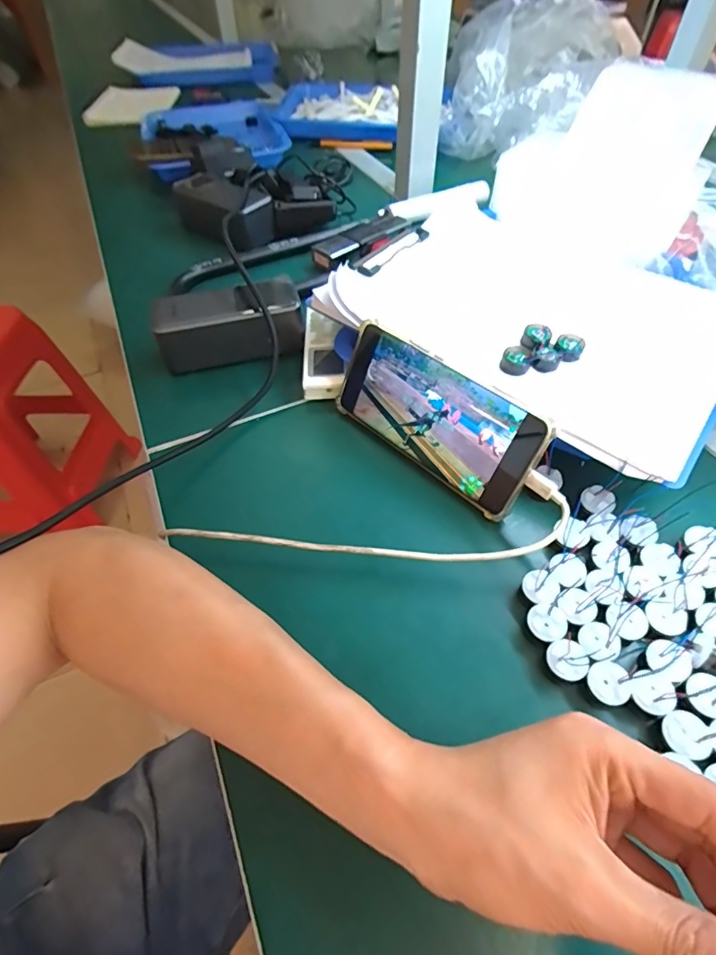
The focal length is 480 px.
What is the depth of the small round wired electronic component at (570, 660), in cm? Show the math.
Edge pixels: (545, 661), (590, 661)
Physical size ≈ 2.5 cm
Size in pixels = 590 - 545 = 45 px
Depth = focal length * physical size / size in pixels = 480 * 2.5 / 45 = 26.7 cm
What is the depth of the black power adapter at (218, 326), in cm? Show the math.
Edge pixels: (154, 338), (303, 313)
Physical size ≈ 14.0 cm
Size in pixels = sqrt((303 - 154)^2 + (338 - 313)^2) = 151 px
Depth = focal length * physical size / size in pixels = 480 * 14.0 / 151 = 44.5 cm
